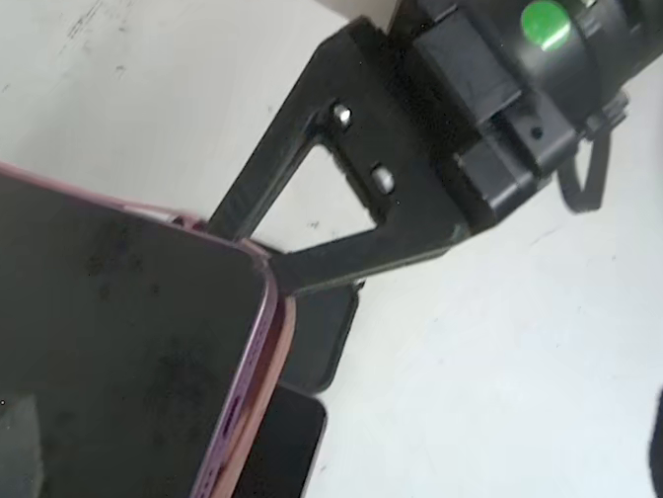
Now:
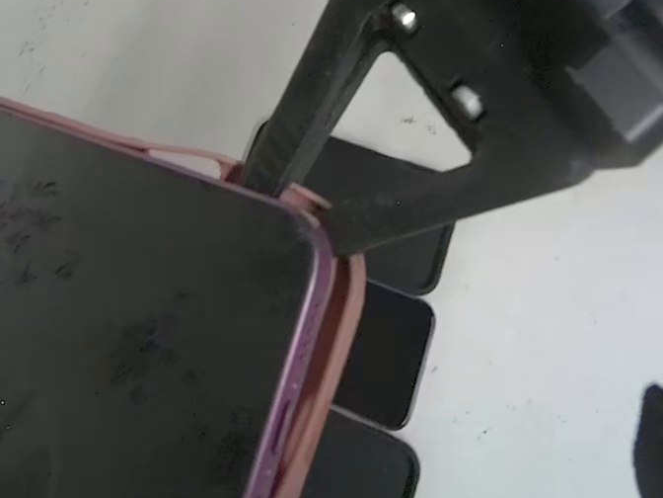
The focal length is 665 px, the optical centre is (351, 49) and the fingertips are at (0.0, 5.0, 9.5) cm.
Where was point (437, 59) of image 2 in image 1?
[362, 148]
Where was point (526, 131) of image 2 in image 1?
[423, 202]
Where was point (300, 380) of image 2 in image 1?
[247, 383]
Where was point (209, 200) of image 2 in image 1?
[180, 244]
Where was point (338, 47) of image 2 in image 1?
[291, 133]
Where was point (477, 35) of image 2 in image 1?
[393, 131]
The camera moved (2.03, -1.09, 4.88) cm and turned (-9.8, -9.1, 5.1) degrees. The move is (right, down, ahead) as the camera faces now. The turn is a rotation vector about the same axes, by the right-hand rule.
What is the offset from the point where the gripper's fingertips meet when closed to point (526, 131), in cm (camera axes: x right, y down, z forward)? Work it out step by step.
In image 1: (423, 202)
Lens distortion: small, but non-square pixels can throw off triangulation
Estimated depth ≈ 13.1 cm
Right of the camera = (x − centre x) × depth ÷ focal length = (526 − 351) × 13.1 ÷ 665 = 3.4 cm
Down from the camera = (y − centre y) × depth ÷ focal length = (131 − 49) × 13.1 ÷ 665 = 1.6 cm
From the fingertips = (right, down, depth) − fingertips = (3.4, 1.6, 13.1) − (0.0, 5.0, 9.5) = (3.4, -3.4, 3.6) cm
Between the fingers? no
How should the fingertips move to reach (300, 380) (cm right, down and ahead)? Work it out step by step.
In image 1: (247, 383)
Lens distortion: small
Without the rotation = (247, 383) rotated by (9.8, 9.1, -5.1) degrees = (380, 251)
Shift in y = 251 − 380 = -129 px
Pixels from centre = 251 − 49 = 202 px
Depth = (focal length × move down − pixels from centre × move ahead) ÷ shift = (665 × (-1.09) − 202 × 4.88) ÷ (-129) = (-724.85 − 985.76) ÷ (-129) = -1710.61 ÷ (-129) = 13.3 cm
Right of the camera ≈ -1.0 cm
Down from the camera ≈ 6.2 cm
From the fingertips = (right, down, depth) − fingertips = (-1.0, 6.2, 13.3) − (0.0, 5.0, 9.5) = (-1.0, 1.2, 3.8) cm
Between the fingers? no
